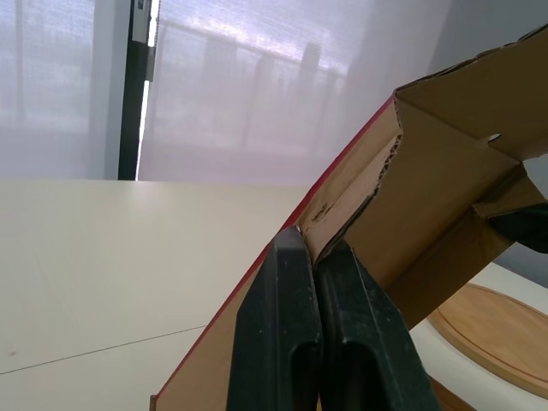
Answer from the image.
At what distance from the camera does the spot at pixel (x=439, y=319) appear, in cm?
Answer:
The spot at pixel (x=439, y=319) lies at roughly 41.2 cm from the camera.
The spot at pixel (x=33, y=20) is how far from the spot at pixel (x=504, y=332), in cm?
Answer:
As the crow flies, the spot at pixel (x=504, y=332) to the spot at pixel (x=33, y=20) is 84.0 cm.
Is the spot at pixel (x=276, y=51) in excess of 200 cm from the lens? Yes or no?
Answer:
No.
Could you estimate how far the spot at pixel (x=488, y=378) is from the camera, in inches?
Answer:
From the viewpoint of this photo, the spot at pixel (x=488, y=378) is 13.8 in away.
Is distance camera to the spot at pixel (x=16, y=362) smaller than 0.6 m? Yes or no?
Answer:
Yes.
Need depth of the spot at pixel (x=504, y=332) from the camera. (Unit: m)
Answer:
The spot at pixel (x=504, y=332) lies at roughly 0.418 m from the camera.
